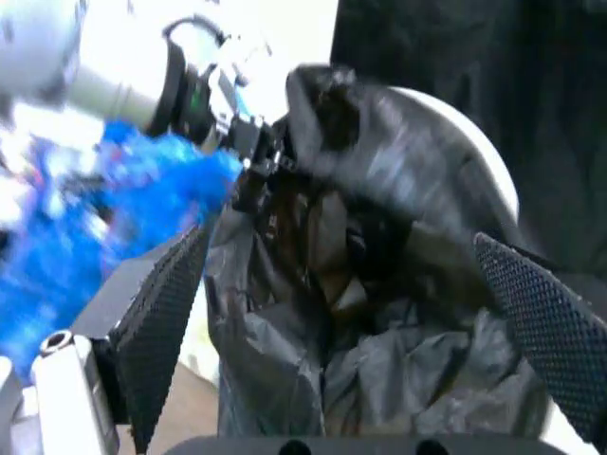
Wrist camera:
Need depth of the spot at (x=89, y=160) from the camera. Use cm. 80.7 centimetres
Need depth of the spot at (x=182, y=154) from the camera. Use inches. 24.8 inches
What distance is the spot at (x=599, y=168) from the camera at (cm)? 27.4 centimetres
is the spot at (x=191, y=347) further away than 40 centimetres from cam Yes
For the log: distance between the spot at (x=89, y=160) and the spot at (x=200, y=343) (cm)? 49.3 centimetres
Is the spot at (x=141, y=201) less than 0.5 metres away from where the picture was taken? No
